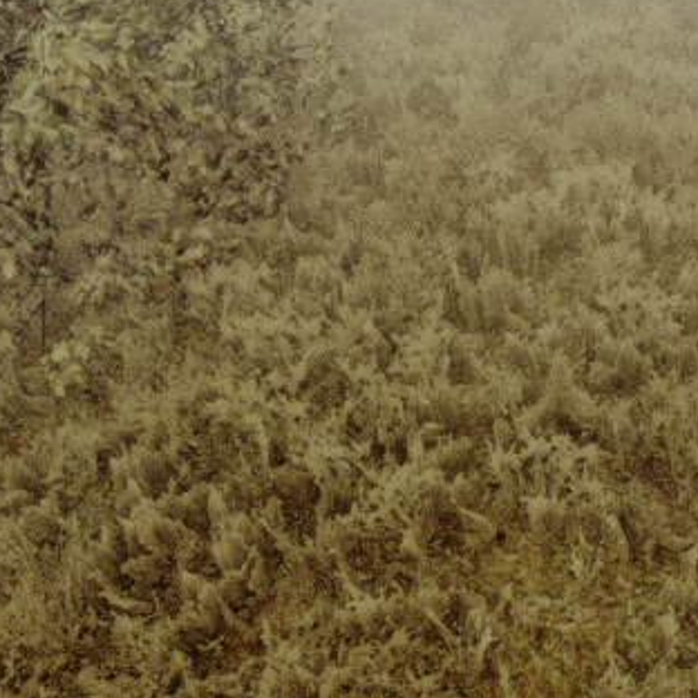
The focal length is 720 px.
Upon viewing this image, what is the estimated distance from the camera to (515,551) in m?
3.67

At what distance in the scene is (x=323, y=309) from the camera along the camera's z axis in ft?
15.1

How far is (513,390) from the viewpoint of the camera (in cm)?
388

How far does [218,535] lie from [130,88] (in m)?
2.48

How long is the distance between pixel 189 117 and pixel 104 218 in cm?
84

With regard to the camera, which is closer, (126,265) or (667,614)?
(667,614)

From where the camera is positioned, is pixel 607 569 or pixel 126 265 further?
pixel 126 265

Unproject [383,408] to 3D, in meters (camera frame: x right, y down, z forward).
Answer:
(0.20, 0.30, 3.98)

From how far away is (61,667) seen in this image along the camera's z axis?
364cm

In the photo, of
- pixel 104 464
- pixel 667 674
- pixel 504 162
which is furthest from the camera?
pixel 504 162

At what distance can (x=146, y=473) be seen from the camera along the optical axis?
421cm

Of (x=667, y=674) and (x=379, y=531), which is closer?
(x=667, y=674)

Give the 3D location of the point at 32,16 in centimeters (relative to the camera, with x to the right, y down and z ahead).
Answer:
(-185, -198, 421)

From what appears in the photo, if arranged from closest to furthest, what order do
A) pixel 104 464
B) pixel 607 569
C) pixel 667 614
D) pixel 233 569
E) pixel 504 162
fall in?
pixel 667 614, pixel 607 569, pixel 233 569, pixel 104 464, pixel 504 162

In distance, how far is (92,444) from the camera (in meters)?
4.17

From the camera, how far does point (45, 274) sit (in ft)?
16.2

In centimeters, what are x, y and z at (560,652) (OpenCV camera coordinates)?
(96, 134, 333)

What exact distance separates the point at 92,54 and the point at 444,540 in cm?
313

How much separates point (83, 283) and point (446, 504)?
2730mm

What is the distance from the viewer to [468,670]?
10.9ft

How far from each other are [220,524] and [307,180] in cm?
293

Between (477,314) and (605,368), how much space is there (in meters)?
0.91

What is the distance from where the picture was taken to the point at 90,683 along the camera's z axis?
10.4ft
